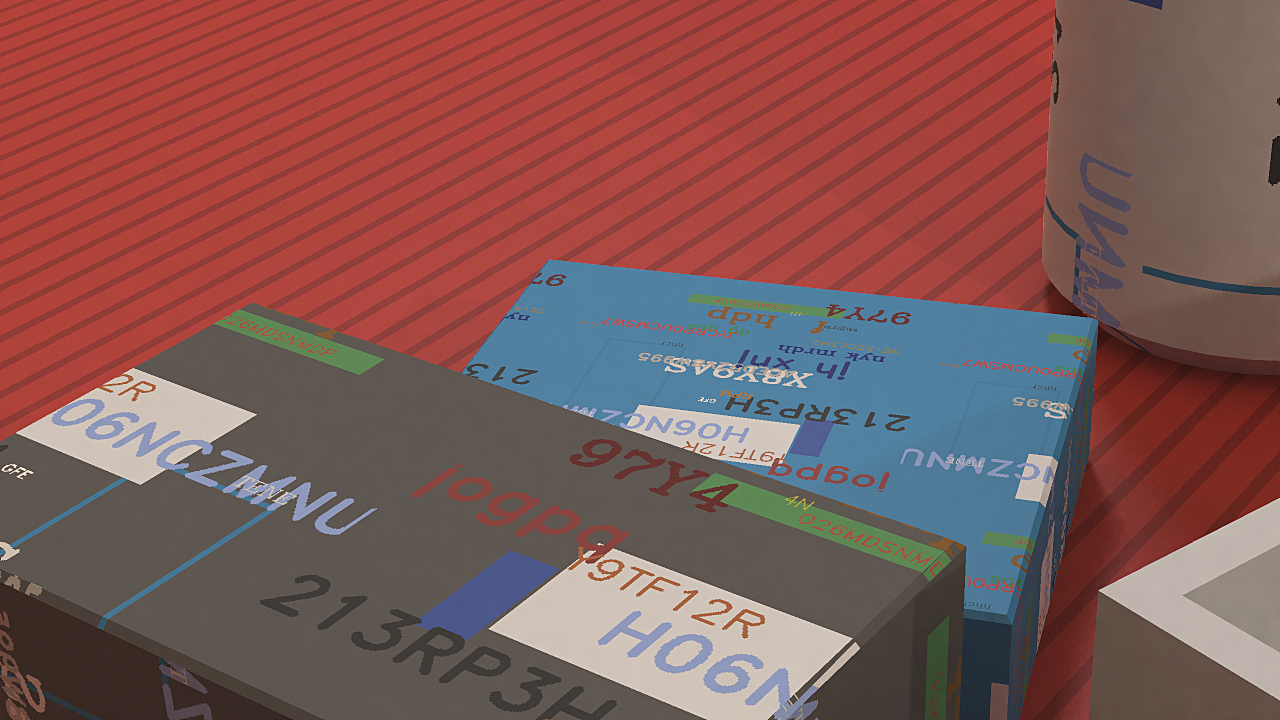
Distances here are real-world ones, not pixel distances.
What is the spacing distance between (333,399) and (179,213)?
0.679 feet

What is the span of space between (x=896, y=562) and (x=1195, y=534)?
5.09 inches

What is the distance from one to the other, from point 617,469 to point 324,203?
8.86 inches

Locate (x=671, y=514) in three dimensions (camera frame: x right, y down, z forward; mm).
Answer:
(3, 15, 222)

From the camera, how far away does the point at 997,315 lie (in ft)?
1.11

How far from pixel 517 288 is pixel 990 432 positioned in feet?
0.41

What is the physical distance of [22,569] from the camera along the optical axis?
0.22 m

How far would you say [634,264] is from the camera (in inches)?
16.31

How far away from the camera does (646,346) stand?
1.095 feet

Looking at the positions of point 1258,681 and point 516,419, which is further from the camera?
point 516,419

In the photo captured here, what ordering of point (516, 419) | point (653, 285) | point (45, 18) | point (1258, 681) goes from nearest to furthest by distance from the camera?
point (1258, 681)
point (516, 419)
point (653, 285)
point (45, 18)

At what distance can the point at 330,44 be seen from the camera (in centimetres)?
52.1

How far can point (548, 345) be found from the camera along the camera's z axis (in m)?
0.34

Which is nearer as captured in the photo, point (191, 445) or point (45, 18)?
point (191, 445)

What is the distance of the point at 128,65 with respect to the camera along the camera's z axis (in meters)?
0.51

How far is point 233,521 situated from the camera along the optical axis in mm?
224

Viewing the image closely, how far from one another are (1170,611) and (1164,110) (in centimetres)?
17.9

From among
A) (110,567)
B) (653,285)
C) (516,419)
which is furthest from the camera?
(653,285)

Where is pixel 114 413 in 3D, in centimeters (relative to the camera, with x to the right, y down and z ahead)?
(-5.7, 0.6, 24.4)

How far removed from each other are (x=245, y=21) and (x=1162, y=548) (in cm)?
29.1

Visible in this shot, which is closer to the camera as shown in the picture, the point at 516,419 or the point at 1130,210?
the point at 516,419

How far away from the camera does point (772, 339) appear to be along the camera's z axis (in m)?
0.33

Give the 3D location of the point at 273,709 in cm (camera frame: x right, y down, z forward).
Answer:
(-3.2, 3.1, 19.8)
